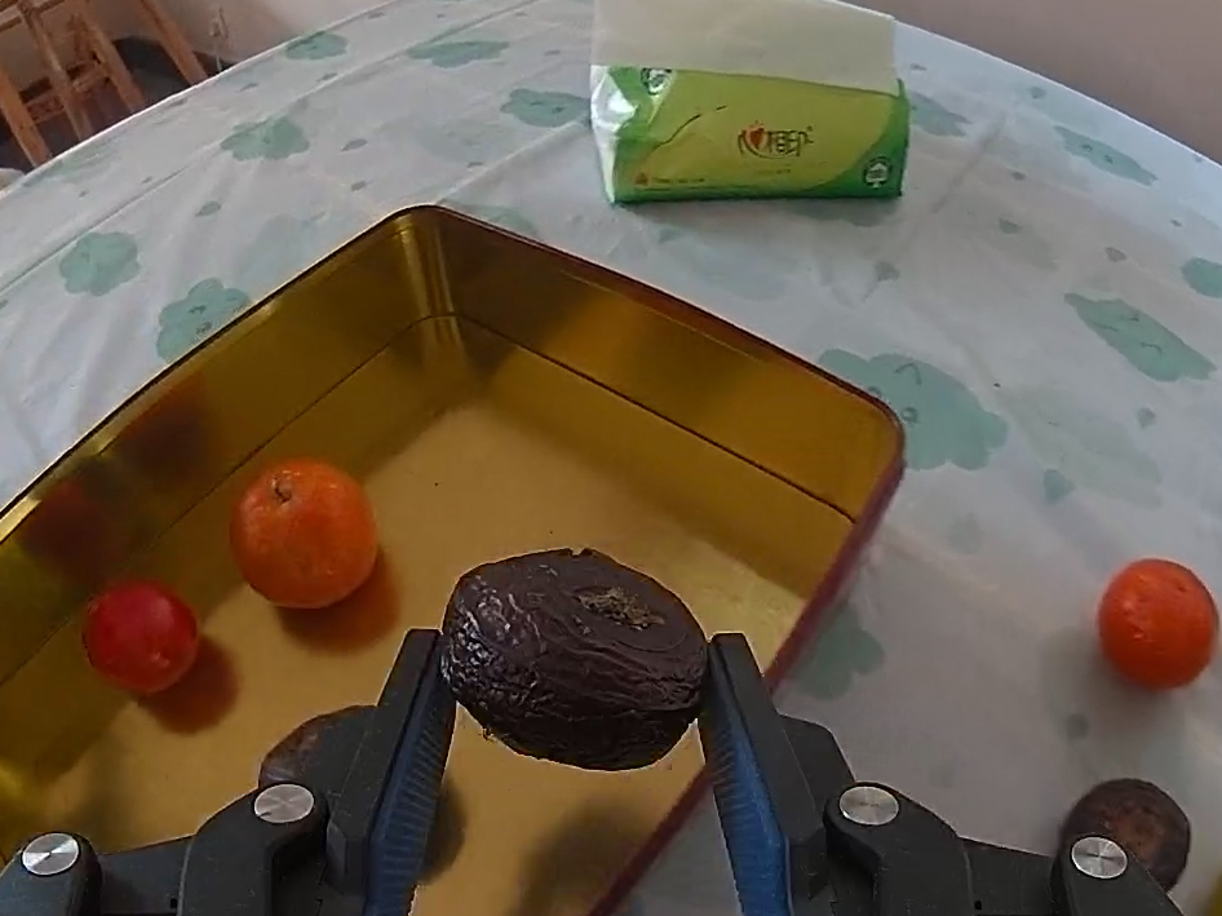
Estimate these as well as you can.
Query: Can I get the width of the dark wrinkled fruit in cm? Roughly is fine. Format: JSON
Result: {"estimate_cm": 4}
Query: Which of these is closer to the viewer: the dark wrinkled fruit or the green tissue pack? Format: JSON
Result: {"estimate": "dark wrinkled fruit"}
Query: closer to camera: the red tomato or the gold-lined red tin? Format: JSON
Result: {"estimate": "red tomato"}
